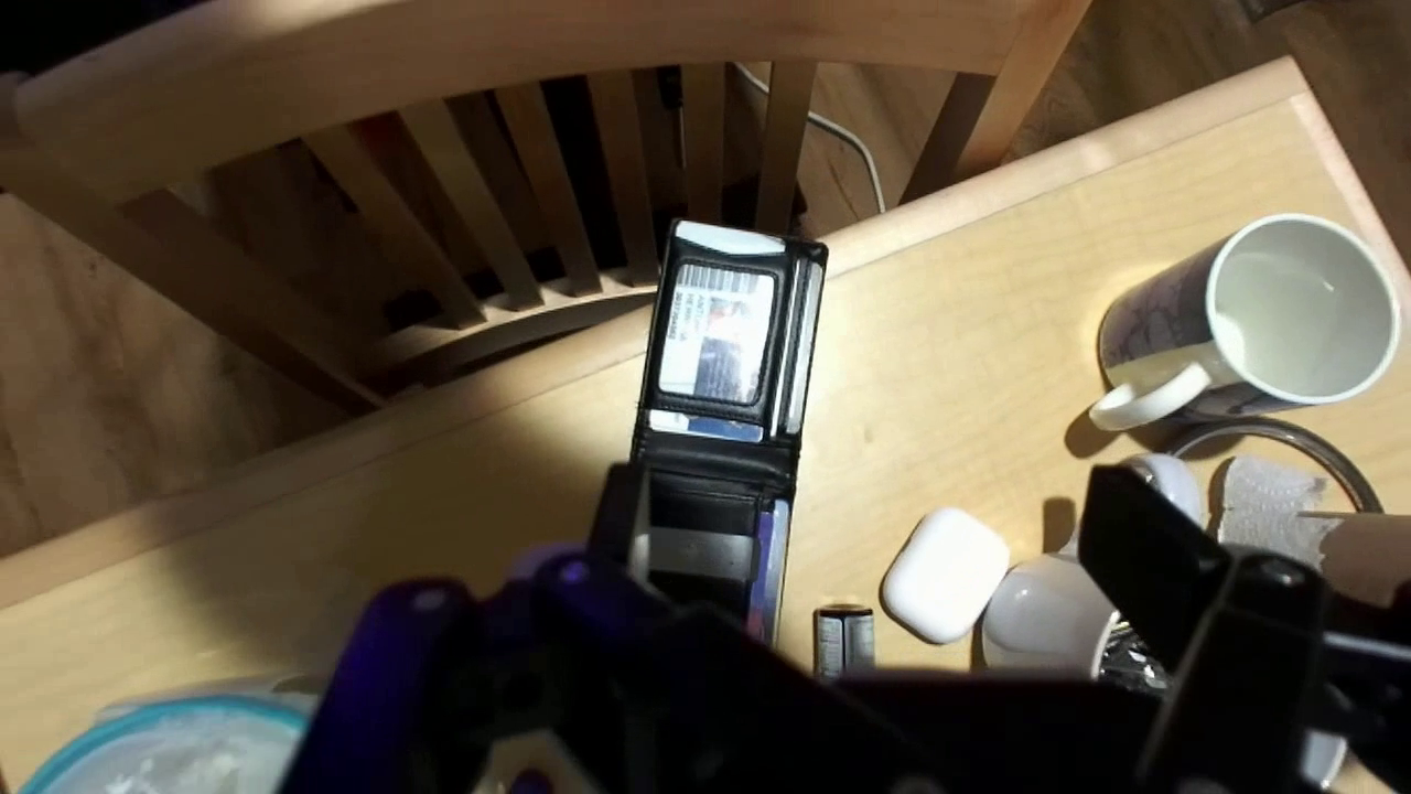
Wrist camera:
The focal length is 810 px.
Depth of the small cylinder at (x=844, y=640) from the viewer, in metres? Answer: 0.371 metres from the camera.
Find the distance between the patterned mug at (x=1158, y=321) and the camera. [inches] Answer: Estimated at 14.4 inches.
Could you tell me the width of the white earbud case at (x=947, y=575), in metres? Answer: About 0.047 metres across.
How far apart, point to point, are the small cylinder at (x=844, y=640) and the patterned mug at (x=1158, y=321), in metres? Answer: Just about 0.202 metres.
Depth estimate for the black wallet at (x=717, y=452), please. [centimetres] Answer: 38.6 centimetres, roughly.
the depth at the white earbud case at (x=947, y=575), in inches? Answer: Estimated at 15.2 inches.
